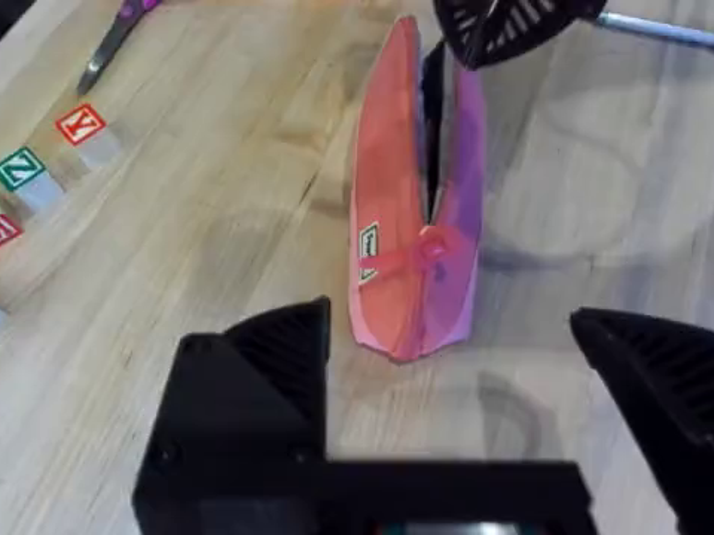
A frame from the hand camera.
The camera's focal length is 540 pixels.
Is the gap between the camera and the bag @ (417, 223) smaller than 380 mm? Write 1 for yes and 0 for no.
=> 1
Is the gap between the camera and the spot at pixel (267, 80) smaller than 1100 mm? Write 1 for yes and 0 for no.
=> 1
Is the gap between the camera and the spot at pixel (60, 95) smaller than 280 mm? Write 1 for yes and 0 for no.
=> 0
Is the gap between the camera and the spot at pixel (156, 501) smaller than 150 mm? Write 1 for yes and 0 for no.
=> 1
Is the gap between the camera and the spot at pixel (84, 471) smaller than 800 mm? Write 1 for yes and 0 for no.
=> 1
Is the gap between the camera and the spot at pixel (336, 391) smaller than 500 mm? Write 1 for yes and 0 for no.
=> 1
